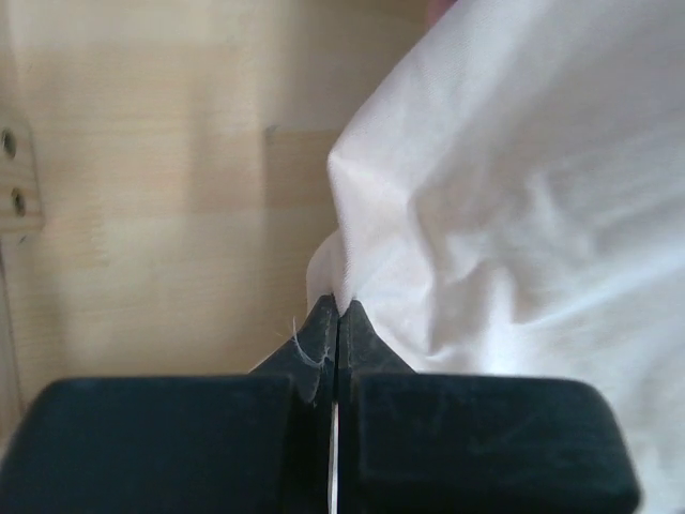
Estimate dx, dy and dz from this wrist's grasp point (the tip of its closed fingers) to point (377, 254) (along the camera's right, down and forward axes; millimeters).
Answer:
(17, -19, 27)

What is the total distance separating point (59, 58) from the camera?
0.179 meters

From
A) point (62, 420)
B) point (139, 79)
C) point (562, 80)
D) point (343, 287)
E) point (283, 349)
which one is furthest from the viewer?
point (562, 80)

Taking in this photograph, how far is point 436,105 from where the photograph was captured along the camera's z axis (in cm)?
19.6

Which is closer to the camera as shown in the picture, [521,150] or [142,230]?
[142,230]

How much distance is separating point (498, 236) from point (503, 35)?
0.097 m

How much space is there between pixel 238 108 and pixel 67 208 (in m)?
0.089

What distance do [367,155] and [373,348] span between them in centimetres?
11.3

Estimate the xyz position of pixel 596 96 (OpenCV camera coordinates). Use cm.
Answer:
(13.1, -8.4, 21.4)

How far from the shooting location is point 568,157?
0.725 feet

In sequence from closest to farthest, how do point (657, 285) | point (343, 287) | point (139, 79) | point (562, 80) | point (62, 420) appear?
point (62, 420), point (343, 287), point (139, 79), point (562, 80), point (657, 285)

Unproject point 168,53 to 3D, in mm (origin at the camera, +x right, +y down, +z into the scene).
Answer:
(-81, -95, 192)

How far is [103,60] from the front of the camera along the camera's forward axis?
7.26 inches

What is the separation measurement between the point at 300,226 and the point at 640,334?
20.6 centimetres

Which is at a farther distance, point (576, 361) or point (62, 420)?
point (576, 361)

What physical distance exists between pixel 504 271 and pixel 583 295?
1.98 inches

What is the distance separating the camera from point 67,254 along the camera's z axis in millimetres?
184

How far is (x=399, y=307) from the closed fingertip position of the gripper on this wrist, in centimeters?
6.3

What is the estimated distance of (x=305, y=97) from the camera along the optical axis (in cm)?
21.3

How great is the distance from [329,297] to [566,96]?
0.557 feet

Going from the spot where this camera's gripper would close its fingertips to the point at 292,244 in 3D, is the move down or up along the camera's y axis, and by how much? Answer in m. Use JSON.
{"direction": "up", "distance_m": 0.024}

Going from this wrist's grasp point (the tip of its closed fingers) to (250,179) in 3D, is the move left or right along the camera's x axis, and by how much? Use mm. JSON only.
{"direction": "left", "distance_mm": 43}

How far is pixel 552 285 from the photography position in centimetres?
22.6

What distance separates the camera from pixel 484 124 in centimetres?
21.1

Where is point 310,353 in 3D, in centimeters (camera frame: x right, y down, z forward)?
(-0.7, 2.1, 9.3)

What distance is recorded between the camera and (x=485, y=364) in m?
0.217

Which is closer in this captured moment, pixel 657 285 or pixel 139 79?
pixel 139 79
